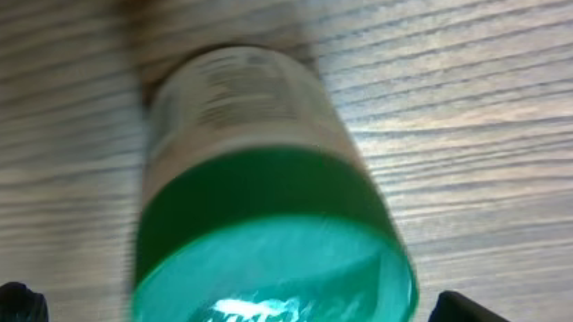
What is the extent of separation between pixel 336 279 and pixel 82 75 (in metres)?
0.107

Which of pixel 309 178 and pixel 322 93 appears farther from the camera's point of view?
pixel 322 93

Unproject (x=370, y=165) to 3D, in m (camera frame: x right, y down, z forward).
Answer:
(0.034, 0.002, 0.189)

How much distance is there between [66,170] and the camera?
16.4 centimetres

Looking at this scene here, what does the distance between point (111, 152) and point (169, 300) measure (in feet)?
0.297

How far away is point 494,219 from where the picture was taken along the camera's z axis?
22.2 centimetres

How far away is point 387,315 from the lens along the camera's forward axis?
10.5cm

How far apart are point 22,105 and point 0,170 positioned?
0.105ft

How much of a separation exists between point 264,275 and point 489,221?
0.166 m

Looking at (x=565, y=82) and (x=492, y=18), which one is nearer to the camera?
(x=492, y=18)

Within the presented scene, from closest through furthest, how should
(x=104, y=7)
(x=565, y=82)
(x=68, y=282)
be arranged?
(x=104, y=7)
(x=565, y=82)
(x=68, y=282)

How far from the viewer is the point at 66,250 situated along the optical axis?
0.620 feet

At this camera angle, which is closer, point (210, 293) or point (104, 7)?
point (210, 293)

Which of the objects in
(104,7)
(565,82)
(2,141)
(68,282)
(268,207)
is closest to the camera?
(268,207)

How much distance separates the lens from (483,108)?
18.2cm

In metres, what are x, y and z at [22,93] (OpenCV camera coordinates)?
(-0.090, -0.023, 0.143)

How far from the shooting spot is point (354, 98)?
0.168m

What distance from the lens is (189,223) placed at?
3.36 inches

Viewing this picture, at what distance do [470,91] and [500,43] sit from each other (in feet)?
0.064

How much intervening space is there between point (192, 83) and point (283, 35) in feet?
0.119

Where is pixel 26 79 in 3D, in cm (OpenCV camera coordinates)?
(-8.7, -2.7, 14.0)

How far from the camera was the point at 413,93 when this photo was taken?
0.171 metres

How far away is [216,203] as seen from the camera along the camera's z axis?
87 millimetres
